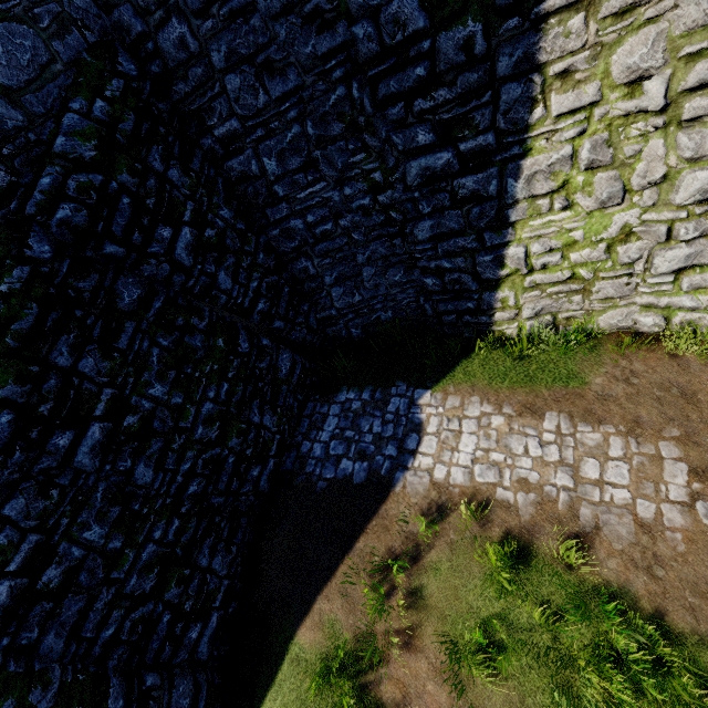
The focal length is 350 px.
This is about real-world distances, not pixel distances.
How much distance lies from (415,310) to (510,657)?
587cm

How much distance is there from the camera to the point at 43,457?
14.3 ft

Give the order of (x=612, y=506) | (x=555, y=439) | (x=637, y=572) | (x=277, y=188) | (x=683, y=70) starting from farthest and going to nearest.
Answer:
(x=277, y=188) → (x=555, y=439) → (x=612, y=506) → (x=637, y=572) → (x=683, y=70)

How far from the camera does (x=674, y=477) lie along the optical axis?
4.89m

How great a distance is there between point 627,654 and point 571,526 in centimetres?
139

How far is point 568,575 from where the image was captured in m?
4.70

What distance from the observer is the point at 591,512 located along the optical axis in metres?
4.98

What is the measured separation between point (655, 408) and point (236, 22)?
836 centimetres

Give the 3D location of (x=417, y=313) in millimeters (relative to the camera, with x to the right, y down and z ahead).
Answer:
(1400, -888, 7789)

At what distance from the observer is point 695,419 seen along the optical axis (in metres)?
5.19

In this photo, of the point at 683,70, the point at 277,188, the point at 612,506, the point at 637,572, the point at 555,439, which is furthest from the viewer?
the point at 277,188

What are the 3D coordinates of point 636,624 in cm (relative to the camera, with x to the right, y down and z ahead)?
(340, 325, 425)

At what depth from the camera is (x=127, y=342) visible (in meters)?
5.07

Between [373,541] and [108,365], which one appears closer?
[108,365]

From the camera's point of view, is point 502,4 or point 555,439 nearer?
point 502,4

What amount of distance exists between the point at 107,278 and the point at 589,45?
22.0ft

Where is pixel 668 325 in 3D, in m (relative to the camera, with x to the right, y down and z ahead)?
(5.36, -0.48, 6.03)

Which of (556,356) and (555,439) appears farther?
(556,356)

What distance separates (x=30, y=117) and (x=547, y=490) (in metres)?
8.69

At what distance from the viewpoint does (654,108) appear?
430 centimetres

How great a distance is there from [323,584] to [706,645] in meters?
4.76

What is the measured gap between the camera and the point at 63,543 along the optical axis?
14.5ft

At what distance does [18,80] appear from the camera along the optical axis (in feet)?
14.4
